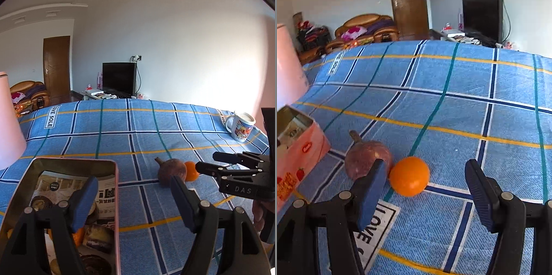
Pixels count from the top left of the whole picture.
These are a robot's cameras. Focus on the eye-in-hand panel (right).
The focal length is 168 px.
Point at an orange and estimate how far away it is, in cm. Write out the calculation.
Position in the image: (409, 175)
Edge pixels: (398, 161), (421, 192)
Size in the image = sqrt((421 - 398)**2 + (192 - 161)**2) = 39 px
Real size ~ 3.5 cm
Distance = focal length * real size / size in the image = 168 * 3.5 / 39 = 15.1 cm
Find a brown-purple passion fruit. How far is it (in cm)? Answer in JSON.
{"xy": [366, 160], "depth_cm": 13.6}
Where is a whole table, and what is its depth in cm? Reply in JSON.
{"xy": [450, 100], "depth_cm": 25.8}
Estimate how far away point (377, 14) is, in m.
3.239
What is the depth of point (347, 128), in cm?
23.4
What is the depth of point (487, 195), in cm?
7.3
